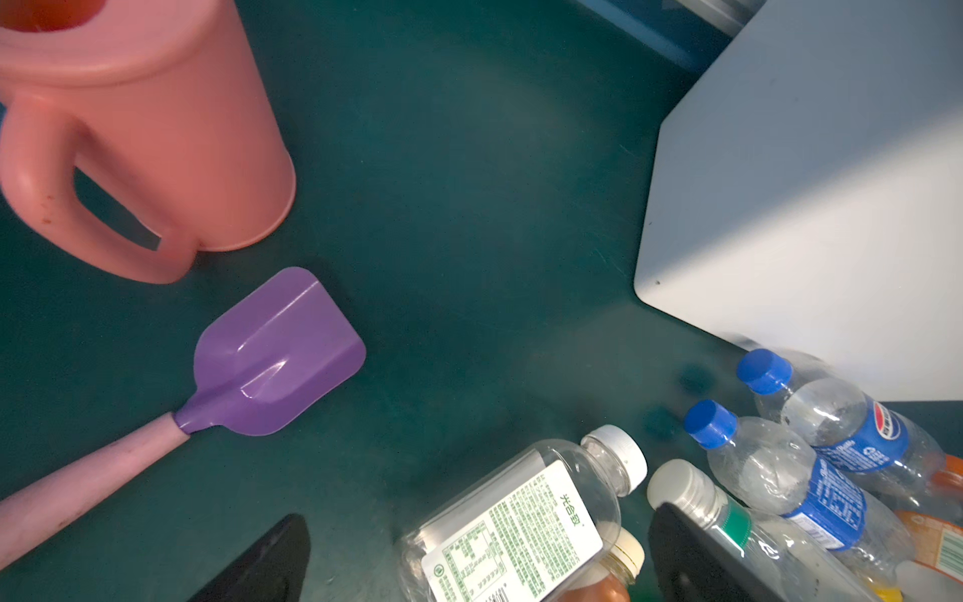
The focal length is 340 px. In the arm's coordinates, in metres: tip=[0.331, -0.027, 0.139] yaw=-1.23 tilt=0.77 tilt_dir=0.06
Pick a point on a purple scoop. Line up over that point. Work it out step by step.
Purple scoop: at (277, 354)
Going straight down, the gripper lands at: (418, 470)
Gap right in the picture ≈ -0.085 m
Gap up in the picture ≈ 0.062 m
Picture right, in the arm's axes = (cos(yaw), sin(yaw)) = (cos(-1.23), sin(-1.23)) = (0.334, -0.942)
Picture up, in the arm's axes = (-sin(yaw), cos(yaw)) = (0.942, 0.334)
Move = gap right · picture right + gap up · picture up = -0.085 · (0.334, -0.942) + 0.062 · (0.942, 0.334) = (0.030, 0.101) m
Target = tip + move = (0.331, -0.027) + (0.030, 0.101) = (0.361, 0.074) m
Distance to move = √(0.030² + 0.101²) = 0.105 m
Lined up before the move (within 0.02 m)? 0.105 ≥ 0.02, so no
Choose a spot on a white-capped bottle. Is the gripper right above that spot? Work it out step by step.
White-capped bottle: at (520, 520)
Going straight down, the gripper lands at: (418, 470)
Gap right in the picture ≈ 0.051 m
Gap up in the picture ≈ -0.022 m
Picture right, in the arm's axes = (cos(yaw), sin(yaw)) = (cos(-1.23), sin(-1.23)) = (0.334, -0.942)
Picture up, in the arm's axes = (-sin(yaw), cos(yaw)) = (0.942, 0.334)
Move = gap right · picture right + gap up · picture up = 0.051 · (0.334, -0.942) + (-0.022) · (0.942, 0.334) = (-0.004, -0.055) m
Target = tip + move = (0.331, -0.027) + (-0.004, -0.055) = (0.327, -0.082) m
Distance to move = √((-0.004)² + (-0.055)²) = 0.055 m
Lined up (within 0.02 m)? 0.055 ≥ 0.02, so no
